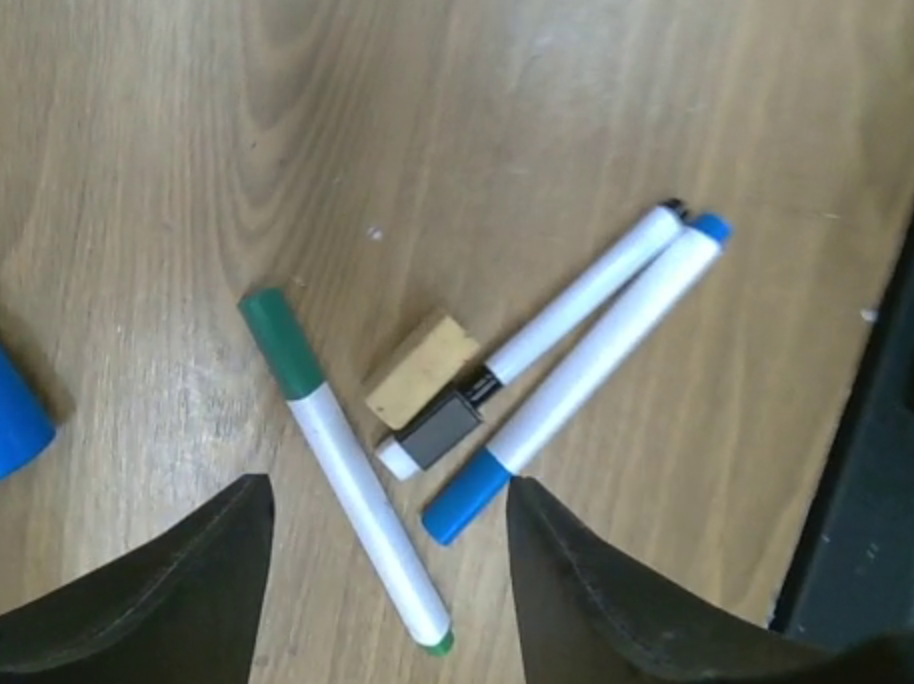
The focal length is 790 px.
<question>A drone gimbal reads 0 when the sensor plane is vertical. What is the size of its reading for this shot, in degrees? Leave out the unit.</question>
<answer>76</answer>
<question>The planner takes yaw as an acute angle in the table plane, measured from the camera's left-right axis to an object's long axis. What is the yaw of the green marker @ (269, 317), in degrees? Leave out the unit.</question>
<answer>66</answer>
